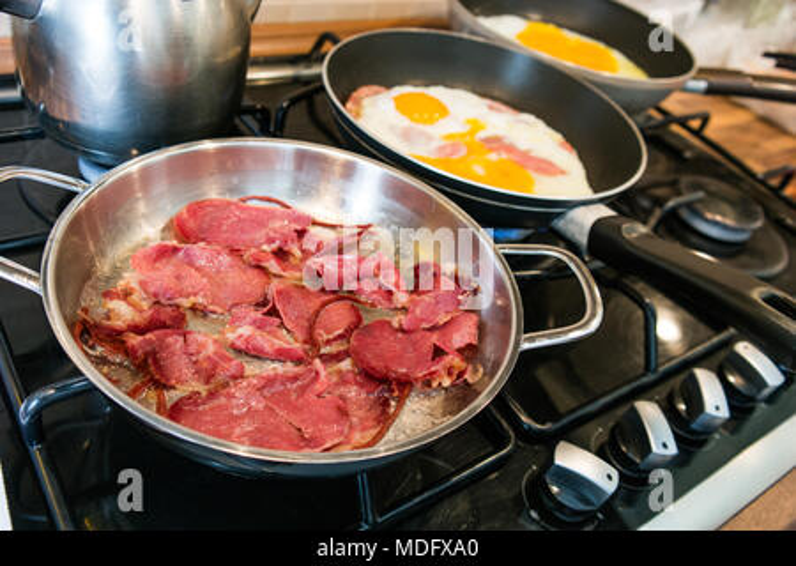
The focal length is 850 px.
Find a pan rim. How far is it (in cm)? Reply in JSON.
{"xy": [236, 446], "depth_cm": 40.7}
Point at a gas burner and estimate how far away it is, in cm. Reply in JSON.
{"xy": [724, 227], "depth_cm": 67.6}
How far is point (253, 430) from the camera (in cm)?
45.9
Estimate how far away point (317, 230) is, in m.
0.570
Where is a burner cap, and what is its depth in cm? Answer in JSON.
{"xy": [720, 211], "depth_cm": 68.3}
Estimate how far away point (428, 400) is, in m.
0.499
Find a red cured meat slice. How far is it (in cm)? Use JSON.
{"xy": [241, 225], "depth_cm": 55.2}
